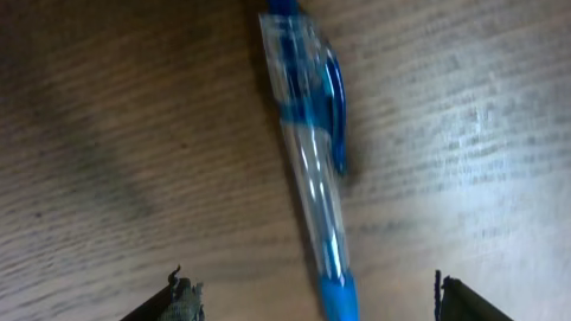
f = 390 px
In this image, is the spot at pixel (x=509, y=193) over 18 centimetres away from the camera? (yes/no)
No
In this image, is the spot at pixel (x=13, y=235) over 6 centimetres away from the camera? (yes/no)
Yes
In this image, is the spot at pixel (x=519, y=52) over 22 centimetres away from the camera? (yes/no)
No
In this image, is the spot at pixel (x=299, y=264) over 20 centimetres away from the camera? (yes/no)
No
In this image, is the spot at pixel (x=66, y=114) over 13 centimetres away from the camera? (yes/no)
No
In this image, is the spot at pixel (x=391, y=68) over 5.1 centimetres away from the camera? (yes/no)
Yes
